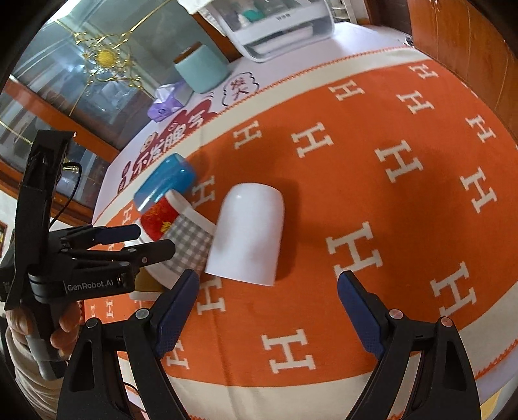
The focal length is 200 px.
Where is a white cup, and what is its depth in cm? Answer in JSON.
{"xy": [243, 253], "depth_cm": 16.3}
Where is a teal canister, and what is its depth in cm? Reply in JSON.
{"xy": [198, 64], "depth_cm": 35.7}
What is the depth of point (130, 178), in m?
0.47
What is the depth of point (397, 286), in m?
0.14
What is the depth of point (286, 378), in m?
0.16
